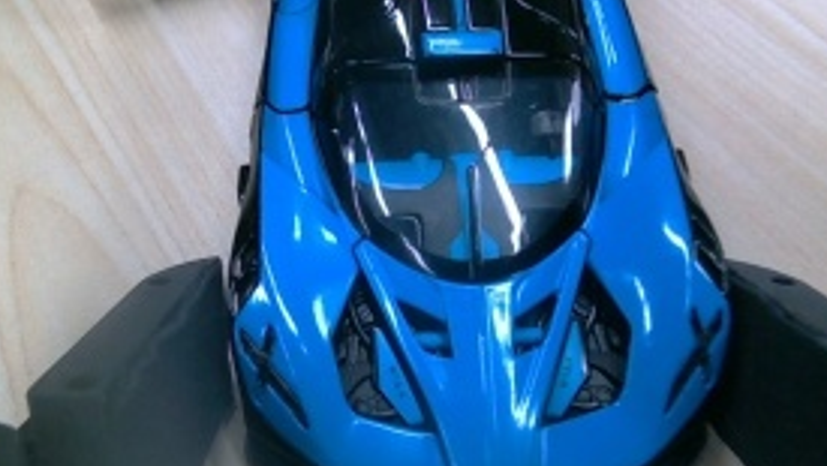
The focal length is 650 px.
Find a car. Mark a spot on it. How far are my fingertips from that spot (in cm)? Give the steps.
Where the fingertips would meet: at (452, 311), depth ~ 11.2 cm
Car: at (479, 329), depth ~ 7.5 cm
Ahead = object depth - fingertip depth = 7.5 - 11.2 = -3.7 cm
Right of the fingertips ~ 0.0 cm
Down from the fingertips ~ -0.1 cm
Total distance = sqrt(ahead**2 + right**2 + down**2) = sqrt((-3.7)**2 + 0.0**2 + (-0.1)**2) = 3.7 cm
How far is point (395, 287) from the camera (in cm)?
7.6
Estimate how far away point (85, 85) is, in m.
0.14
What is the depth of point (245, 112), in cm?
13.6
